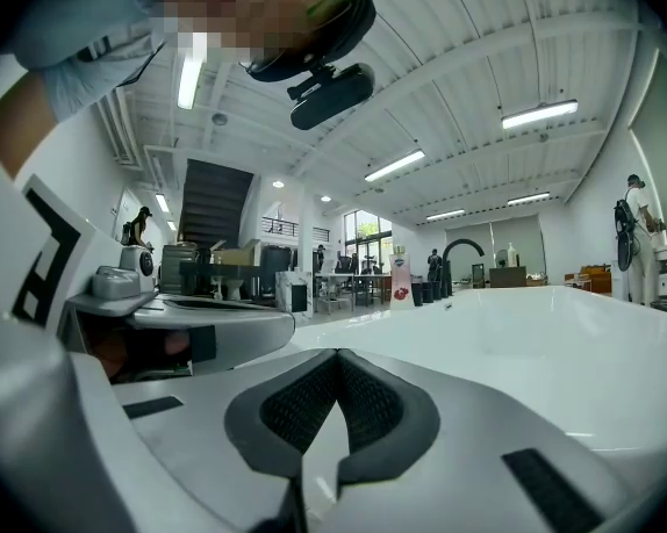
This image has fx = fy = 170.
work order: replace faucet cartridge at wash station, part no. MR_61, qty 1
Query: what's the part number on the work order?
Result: the part number is MR_61.
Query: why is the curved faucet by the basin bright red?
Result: it's not red, the curved faucet is black.
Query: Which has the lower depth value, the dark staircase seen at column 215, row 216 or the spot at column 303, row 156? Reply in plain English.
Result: The spot at column 303, row 156 is closer.
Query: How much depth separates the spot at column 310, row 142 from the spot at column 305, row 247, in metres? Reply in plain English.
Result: Close to 0.8 m.
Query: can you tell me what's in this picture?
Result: it's a fisheye view from a gripper beside a glossy white basin, in a big white room with ceiling lights, a dark staircase, tables and a few people in the background.
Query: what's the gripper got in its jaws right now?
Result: it doesn't seem to be holding anything.
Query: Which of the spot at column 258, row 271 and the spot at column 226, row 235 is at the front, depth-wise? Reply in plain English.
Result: The spot at column 258, row 271 is nearer.
